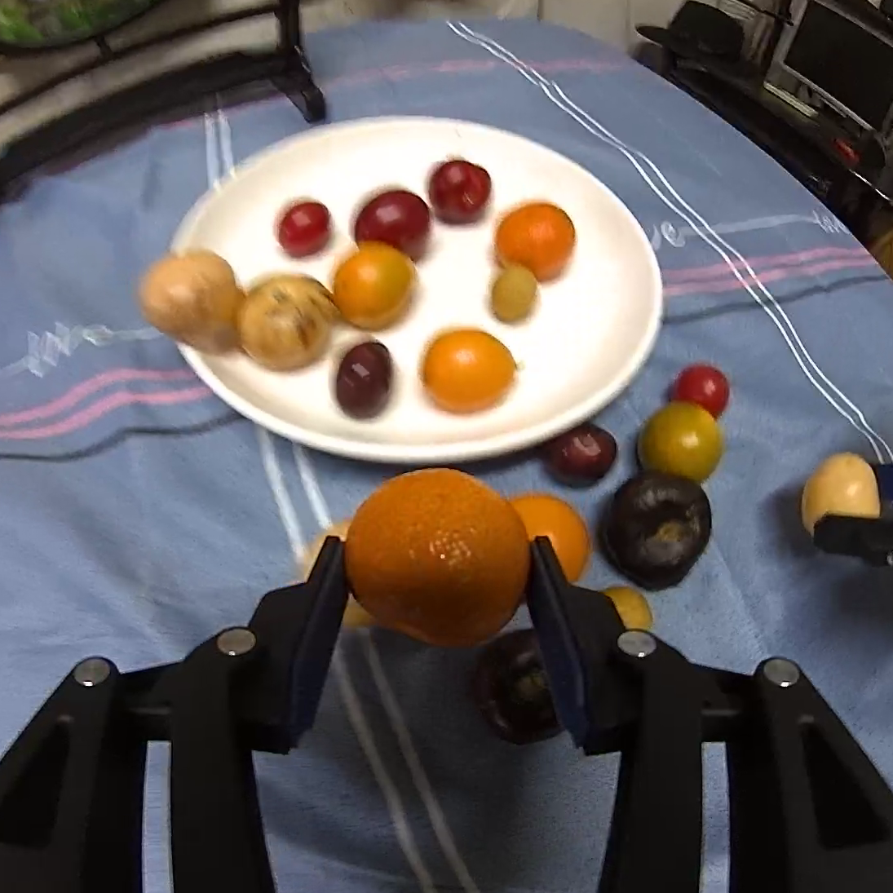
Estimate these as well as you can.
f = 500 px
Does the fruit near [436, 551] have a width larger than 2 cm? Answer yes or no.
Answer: yes
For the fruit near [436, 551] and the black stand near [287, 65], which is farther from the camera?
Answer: the black stand
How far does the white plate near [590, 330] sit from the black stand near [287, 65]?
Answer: 37.9 cm
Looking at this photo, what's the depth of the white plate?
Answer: 24.3 cm
